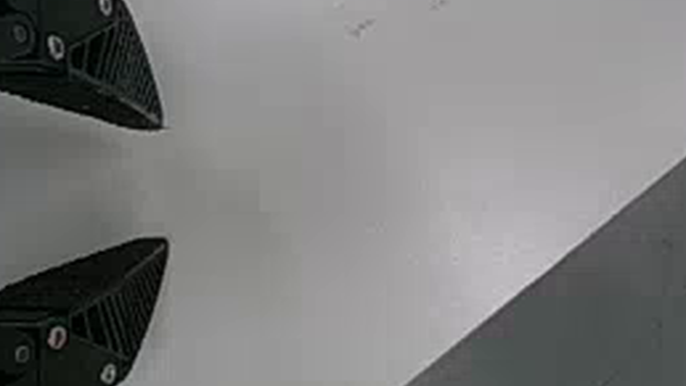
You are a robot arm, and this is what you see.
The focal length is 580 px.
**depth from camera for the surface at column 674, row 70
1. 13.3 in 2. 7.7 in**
1

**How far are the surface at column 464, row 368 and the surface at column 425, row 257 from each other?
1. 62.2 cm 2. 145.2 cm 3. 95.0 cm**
3

